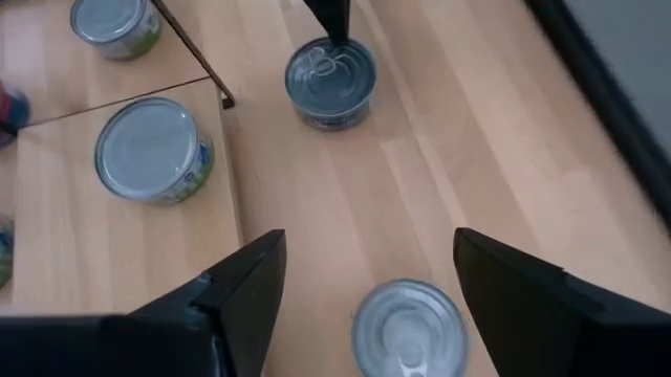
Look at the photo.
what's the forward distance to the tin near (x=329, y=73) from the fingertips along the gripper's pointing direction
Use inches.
9.7
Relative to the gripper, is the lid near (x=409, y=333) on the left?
No.
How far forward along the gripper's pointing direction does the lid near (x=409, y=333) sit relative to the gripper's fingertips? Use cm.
10.7
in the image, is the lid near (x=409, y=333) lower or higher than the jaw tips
Lower.
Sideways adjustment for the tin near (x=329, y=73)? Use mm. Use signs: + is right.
-13
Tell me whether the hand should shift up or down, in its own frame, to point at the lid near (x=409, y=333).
down
